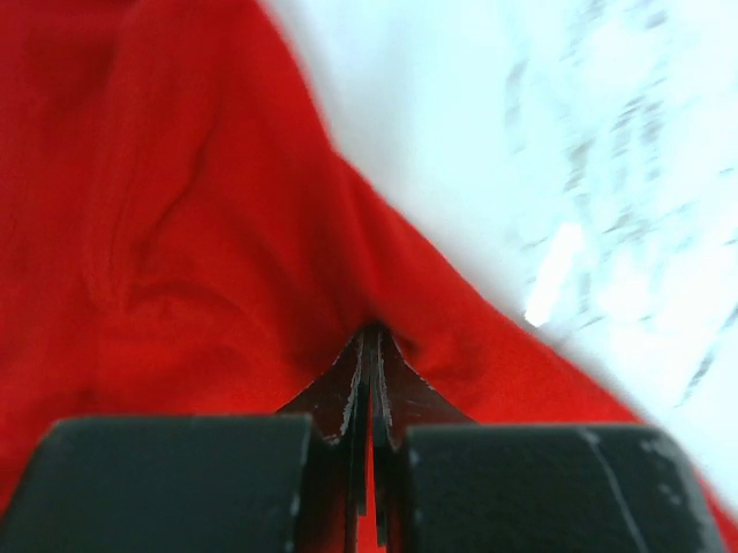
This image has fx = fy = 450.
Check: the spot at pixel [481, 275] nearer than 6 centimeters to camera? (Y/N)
N
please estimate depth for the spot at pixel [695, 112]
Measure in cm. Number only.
14.1
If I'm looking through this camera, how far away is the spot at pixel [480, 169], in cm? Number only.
13.7
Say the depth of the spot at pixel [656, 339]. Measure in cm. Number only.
17.4
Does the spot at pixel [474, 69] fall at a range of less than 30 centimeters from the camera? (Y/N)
Y
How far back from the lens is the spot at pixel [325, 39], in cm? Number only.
11.8
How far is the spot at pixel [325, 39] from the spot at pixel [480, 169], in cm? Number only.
5.7
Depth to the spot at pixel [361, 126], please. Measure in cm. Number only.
12.8
